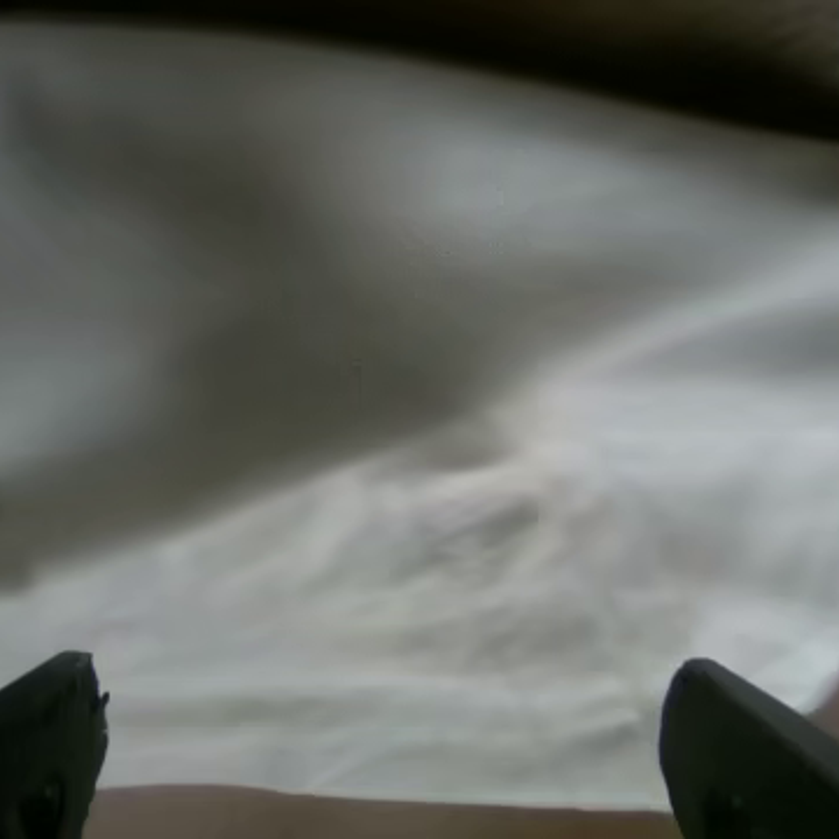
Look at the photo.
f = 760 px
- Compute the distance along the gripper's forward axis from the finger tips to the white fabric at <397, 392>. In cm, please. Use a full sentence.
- Only counting the approach direction, the white fabric at <397, 392> is forward of the fingertip plane by 4.7 cm.
